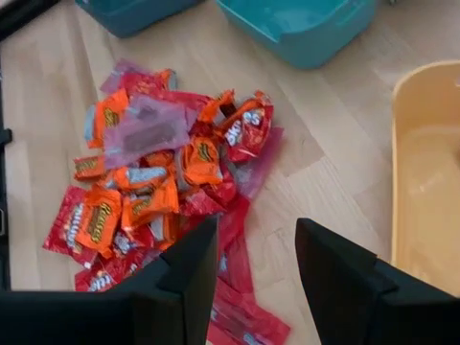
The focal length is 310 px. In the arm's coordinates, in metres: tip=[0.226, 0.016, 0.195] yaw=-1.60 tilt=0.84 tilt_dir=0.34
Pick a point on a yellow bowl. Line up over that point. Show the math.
Yellow bowl: pixel (420, 192)
Where the gripper would land: (323, 277)
Gap right in the image ≈ 0.092 m
Gap up in the image ≈ 0.071 m
Image right, in the arm's axes = (cos(yaw), sin(yaw)) = (cos(-1.60), sin(-1.60)) = (-0.029, -1.000)
Image up, in the arm's axes = (-sin(yaw), cos(yaw)) = (1.000, -0.029)
Move = gap right × image right + gap up × image up = 0.092 × (-0.029, -1.000) + 0.071 × (1.000, -0.029) = (0.068, -0.094) m
New position = tip + move = (0.226, 0.016) + (0.068, -0.094) = (0.294, -0.078) m
Distance to move = √(0.068² + (-0.094)²) = 0.116 m
Lined up before moving (within 0.02 m)? 0.116 ≥ 0.02, so no
